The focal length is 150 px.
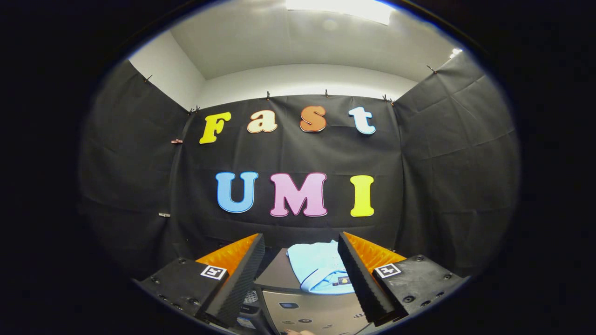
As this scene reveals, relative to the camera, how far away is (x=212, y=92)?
4.917 feet

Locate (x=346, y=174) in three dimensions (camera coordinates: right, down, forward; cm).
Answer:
(29.2, 0.4, 98.4)

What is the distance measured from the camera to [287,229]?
0.886m

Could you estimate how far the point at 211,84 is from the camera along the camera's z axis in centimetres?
157.6

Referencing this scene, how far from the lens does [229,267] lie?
7.8 cm

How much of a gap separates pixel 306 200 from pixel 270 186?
9.80 inches

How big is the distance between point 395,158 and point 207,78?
283.2 centimetres

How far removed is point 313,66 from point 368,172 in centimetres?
186.2

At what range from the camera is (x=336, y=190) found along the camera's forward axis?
95.4cm

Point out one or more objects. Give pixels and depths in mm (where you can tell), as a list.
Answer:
- washing machine (307, 311)
- folded light-blue garment (319, 272): 303 mm

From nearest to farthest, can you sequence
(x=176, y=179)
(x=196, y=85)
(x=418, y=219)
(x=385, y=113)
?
(x=418, y=219) → (x=176, y=179) → (x=385, y=113) → (x=196, y=85)

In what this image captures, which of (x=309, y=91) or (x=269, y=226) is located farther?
(x=309, y=91)

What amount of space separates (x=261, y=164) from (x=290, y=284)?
860 millimetres

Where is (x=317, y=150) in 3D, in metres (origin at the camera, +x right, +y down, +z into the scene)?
(0.104, -0.179, 1.033)

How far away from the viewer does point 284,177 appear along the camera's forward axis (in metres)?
0.978

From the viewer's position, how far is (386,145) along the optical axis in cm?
104.4

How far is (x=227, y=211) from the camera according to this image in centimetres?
91.8

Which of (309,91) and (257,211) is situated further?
(309,91)
